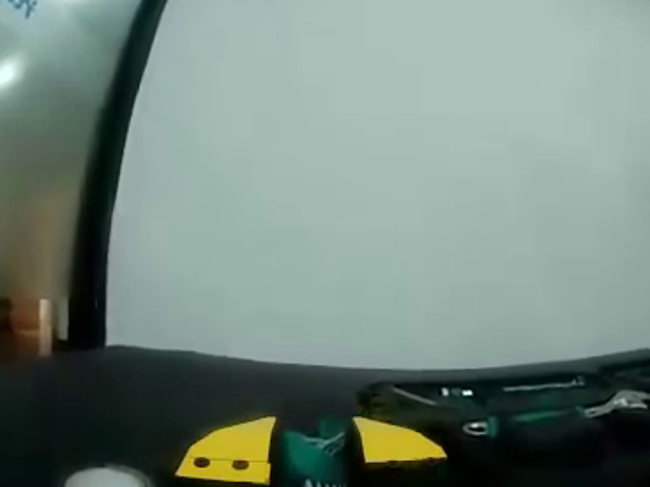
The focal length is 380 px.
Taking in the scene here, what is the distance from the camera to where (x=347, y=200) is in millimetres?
649

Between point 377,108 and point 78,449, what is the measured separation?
678mm

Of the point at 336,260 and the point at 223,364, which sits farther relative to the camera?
the point at 336,260

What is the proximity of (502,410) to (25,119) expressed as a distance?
0.722 m

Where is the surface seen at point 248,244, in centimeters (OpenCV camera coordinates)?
(-13.3, 0.1, 64.0)

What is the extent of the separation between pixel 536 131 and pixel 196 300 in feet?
2.441

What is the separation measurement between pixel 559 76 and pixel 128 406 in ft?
3.216

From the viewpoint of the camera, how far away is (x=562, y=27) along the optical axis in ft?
2.312

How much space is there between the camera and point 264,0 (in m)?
0.711

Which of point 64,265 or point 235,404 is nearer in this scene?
point 235,404

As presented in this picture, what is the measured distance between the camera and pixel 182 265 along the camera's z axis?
637 millimetres

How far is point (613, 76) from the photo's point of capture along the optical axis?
688 millimetres

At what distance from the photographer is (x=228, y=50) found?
2.276ft

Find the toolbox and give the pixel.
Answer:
[627,417]

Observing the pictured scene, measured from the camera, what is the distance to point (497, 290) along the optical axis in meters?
0.626

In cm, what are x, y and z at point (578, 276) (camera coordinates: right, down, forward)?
(51.0, 6.1, 62.7)

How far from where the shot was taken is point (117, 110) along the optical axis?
0.663m

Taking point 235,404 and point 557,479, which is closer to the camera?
point 557,479
